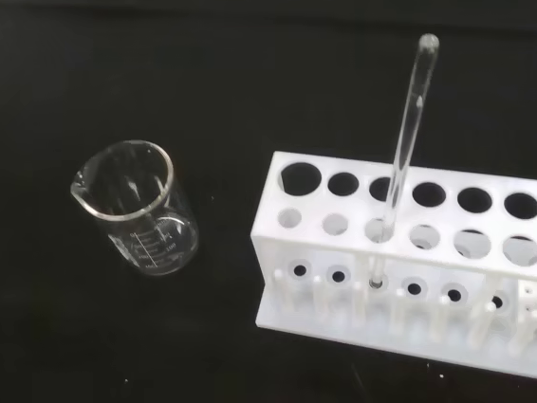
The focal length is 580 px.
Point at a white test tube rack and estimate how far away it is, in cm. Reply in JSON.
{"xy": [459, 256], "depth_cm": 35.2}
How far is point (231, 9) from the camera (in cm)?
65.3
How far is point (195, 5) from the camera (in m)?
0.66
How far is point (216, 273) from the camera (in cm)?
46.6
